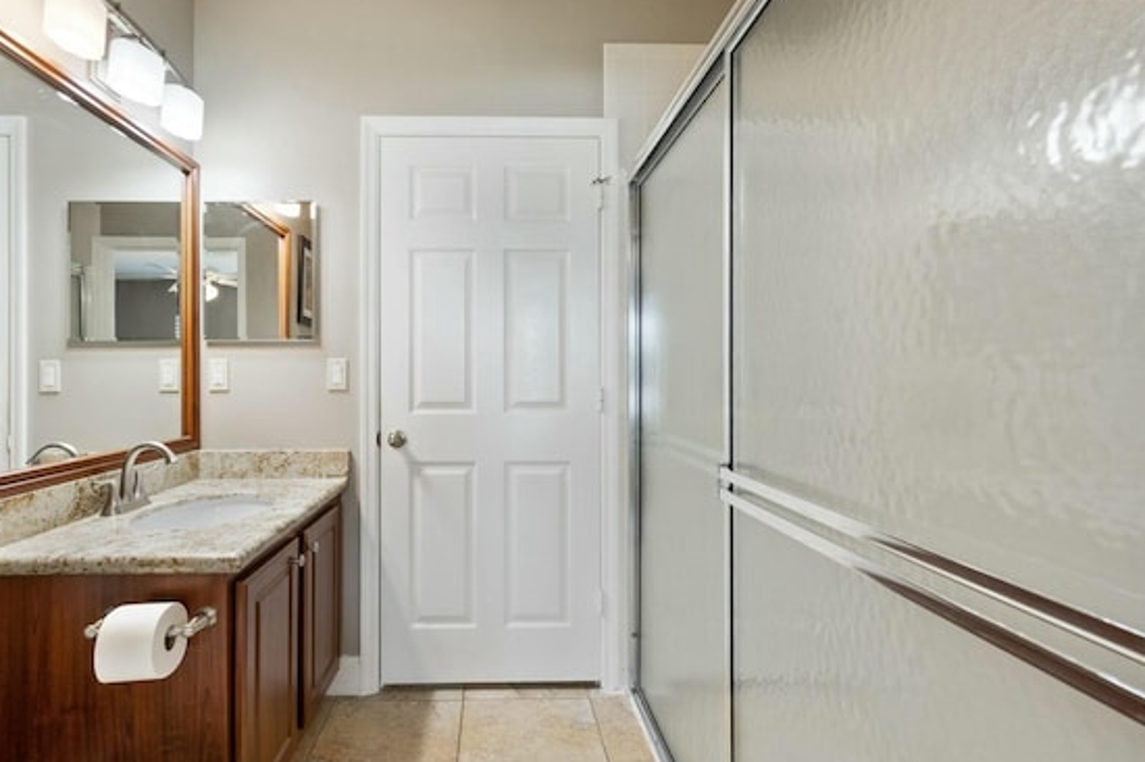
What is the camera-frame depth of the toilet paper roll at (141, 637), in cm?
112.3
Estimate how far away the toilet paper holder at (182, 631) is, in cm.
122.0
